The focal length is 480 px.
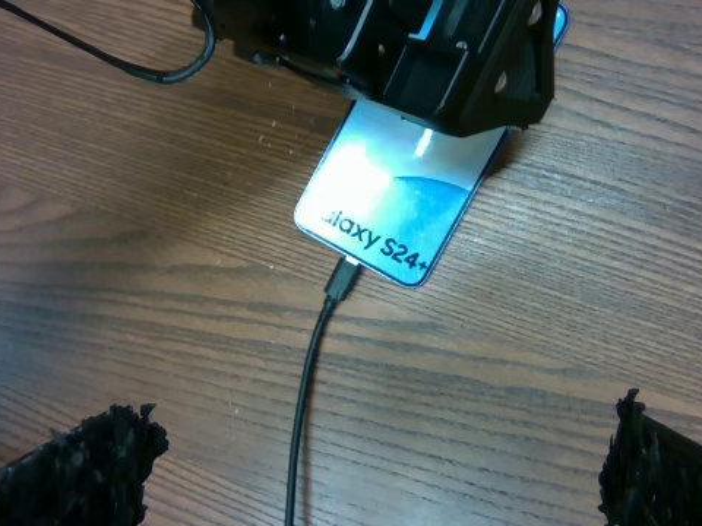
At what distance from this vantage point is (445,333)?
0.786ft

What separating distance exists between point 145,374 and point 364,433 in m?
0.135

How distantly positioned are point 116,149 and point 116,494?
0.258 metres

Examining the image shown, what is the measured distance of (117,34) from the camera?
0.299m

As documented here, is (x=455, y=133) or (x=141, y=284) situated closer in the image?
(x=455, y=133)

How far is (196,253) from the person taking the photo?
0.280 metres

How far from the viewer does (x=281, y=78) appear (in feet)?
0.881

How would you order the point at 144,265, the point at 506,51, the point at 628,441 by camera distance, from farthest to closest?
the point at 144,265
the point at 506,51
the point at 628,441

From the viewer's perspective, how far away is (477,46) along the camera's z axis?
122 mm

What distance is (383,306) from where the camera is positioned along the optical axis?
249 millimetres

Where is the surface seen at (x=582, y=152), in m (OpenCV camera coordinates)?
(0.114, -0.054, 0.224)

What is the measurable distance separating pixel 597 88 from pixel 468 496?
21.2 centimetres

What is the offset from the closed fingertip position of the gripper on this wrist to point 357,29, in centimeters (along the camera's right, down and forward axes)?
(-0.5, -9.5, 2.7)

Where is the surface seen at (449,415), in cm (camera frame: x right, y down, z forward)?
(5.0, 7.7, 23.8)

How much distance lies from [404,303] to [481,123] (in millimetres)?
123

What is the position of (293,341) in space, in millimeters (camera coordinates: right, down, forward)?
(-31, 43, 262)

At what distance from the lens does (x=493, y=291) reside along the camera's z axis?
234mm

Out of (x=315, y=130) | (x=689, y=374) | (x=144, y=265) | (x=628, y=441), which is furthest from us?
(x=144, y=265)

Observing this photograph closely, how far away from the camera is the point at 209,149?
0.917 feet

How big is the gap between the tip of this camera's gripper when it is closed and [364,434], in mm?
164

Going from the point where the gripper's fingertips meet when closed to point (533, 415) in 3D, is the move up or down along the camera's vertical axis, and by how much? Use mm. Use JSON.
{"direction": "down", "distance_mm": 41}

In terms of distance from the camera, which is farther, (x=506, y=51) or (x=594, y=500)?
(x=594, y=500)

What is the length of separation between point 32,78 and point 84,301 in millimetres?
149

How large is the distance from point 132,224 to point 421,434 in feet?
0.678

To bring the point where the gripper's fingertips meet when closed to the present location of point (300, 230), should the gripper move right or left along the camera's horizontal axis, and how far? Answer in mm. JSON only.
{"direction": "left", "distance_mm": 34}

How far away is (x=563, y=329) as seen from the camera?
22.4cm

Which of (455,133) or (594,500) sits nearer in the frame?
(455,133)
